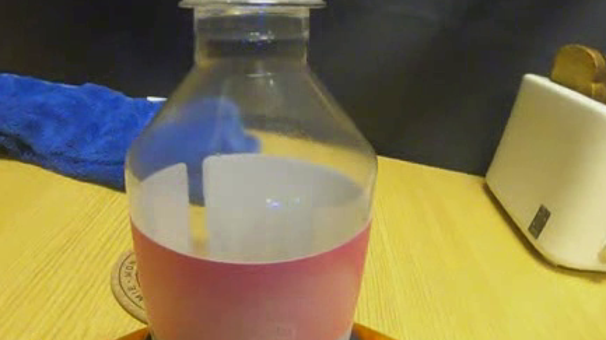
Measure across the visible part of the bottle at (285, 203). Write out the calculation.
Physical span ≈ 5.4 cm
Edges: (129, 203), (371, 203)
Span in pixels = 371 − 129 = 242 px
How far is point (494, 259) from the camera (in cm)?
33.0
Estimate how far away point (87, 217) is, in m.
0.305
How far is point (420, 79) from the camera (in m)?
0.507
